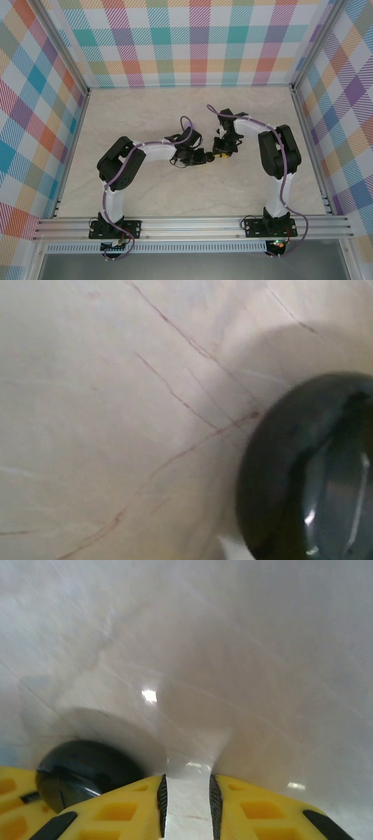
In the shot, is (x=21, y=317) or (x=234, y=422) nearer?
(x=21, y=317)

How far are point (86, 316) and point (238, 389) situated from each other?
33mm

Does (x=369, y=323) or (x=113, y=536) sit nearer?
(x=113, y=536)

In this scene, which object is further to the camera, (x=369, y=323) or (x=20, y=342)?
(x=369, y=323)

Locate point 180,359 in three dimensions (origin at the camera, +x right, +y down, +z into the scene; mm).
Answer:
(-1, -11, 77)

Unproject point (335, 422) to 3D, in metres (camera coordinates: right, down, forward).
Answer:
(0.027, 0.000, 0.072)

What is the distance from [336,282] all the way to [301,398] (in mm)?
33

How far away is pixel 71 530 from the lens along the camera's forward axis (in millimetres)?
73

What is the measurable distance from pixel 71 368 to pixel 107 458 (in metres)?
0.017

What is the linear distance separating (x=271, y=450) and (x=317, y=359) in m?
0.030

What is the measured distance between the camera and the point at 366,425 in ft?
0.241

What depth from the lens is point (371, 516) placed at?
0.249 feet

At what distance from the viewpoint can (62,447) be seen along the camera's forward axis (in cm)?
7.0

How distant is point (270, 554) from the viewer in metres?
0.075

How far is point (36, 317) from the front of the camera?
0.214 feet

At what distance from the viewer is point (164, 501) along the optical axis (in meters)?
0.081

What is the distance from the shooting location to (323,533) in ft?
0.232

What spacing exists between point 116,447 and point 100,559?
2.2 cm

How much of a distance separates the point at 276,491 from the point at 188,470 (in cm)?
1.9

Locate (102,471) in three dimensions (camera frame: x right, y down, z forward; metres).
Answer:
(-0.015, 0.009, 0.074)

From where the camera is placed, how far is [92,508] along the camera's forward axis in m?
0.074
